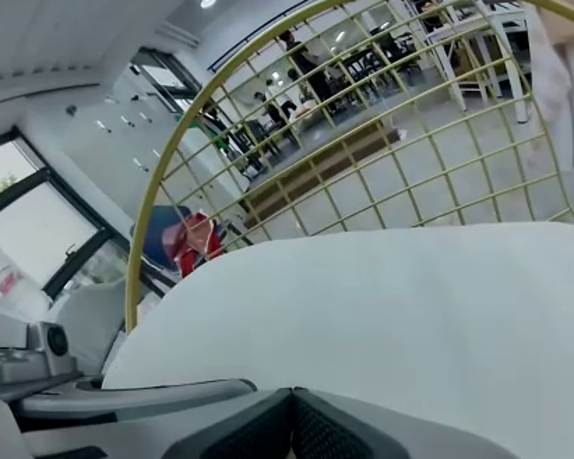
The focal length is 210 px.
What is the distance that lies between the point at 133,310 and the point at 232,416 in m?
0.208

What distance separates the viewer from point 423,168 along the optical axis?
123.2 centimetres

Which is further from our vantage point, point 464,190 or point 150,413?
point 464,190

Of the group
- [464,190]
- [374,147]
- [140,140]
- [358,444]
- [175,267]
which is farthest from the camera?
[374,147]

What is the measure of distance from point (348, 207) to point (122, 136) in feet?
5.886

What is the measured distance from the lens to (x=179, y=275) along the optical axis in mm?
1176

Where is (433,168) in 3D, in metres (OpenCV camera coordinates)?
(0.890, -0.422, 1.170)

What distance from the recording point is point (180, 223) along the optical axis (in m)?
1.278

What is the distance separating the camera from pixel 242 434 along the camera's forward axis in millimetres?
52

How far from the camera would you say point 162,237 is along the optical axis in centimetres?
117.8

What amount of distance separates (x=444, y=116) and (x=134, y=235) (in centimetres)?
246.6

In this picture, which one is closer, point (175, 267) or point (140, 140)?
point (175, 267)

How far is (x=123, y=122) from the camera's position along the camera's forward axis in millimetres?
1497

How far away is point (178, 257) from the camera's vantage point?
113.5 centimetres

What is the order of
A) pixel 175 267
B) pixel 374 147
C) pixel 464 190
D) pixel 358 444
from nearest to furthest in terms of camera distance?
pixel 358 444 → pixel 464 190 → pixel 175 267 → pixel 374 147

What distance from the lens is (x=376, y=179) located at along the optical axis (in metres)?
1.469

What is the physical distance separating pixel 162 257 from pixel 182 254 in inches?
6.79

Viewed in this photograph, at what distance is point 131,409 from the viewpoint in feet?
0.160

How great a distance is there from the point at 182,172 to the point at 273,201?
90.9cm

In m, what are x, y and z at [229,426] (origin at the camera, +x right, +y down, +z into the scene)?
(-0.022, 0.068, 0.052)

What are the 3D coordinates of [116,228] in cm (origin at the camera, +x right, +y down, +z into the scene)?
(-148.4, -8.8, 159.2)

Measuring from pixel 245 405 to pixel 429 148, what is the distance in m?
1.813

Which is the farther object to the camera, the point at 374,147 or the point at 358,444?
the point at 374,147
